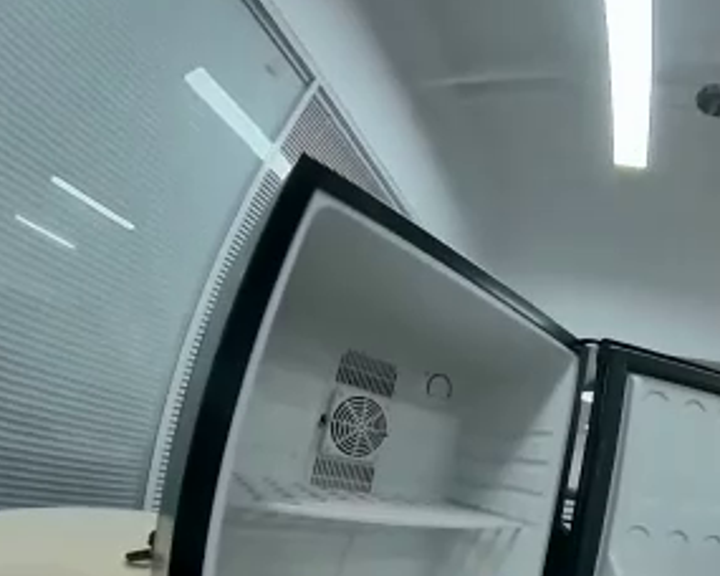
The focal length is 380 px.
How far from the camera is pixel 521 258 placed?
10.316 feet

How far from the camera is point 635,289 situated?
8.065ft

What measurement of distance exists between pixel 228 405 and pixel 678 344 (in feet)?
9.730

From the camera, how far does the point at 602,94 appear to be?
2.167 metres

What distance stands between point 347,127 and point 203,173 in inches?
33.11

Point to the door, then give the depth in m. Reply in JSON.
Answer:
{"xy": [708, 486], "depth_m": 0.295}

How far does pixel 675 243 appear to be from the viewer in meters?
2.404

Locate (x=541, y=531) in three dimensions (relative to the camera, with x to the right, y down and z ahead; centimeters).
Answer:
(20.2, 28.7, 35.1)

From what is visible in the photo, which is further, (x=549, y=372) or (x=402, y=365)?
(x=402, y=365)

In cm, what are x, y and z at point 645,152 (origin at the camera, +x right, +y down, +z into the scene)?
(150.0, -87.3, 178.0)

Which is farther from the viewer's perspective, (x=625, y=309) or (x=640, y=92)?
(x=625, y=309)

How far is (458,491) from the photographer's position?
1.640 feet

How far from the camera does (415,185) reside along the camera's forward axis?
2.543m

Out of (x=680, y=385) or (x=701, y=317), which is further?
(x=701, y=317)

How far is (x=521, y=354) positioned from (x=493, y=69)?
8.635 feet

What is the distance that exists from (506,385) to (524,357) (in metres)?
0.066

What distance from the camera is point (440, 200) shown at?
2797 mm

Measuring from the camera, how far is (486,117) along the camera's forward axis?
277.4 cm
